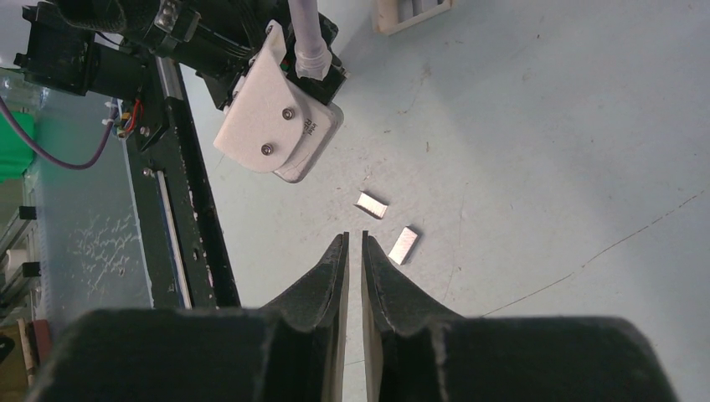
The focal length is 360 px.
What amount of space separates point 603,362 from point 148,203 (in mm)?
535

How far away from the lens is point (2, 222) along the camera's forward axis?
0.789 meters

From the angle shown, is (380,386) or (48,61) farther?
(48,61)

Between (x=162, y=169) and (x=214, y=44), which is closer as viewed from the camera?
(x=214, y=44)

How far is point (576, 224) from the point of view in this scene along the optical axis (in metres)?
0.208

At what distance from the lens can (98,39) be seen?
0.544m

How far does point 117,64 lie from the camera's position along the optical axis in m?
0.460

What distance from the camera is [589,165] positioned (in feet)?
0.677

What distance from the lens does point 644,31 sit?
0.644 feet

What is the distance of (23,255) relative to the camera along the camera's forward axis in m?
0.738

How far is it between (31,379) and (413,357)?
2.591 feet

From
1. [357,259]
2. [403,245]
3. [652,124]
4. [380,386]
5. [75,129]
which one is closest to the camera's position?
[380,386]

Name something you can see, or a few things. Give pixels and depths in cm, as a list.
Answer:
- black base rail (180,209): 43.6 cm

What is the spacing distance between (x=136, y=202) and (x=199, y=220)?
14.5 cm

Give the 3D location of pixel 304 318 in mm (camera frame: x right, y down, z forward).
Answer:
(-10, 23, 69)

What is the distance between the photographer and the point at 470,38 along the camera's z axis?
251mm

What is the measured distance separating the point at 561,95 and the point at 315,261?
0.727 feet

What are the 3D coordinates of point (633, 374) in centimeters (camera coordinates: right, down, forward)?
(2.3, 1.5, 3.0)
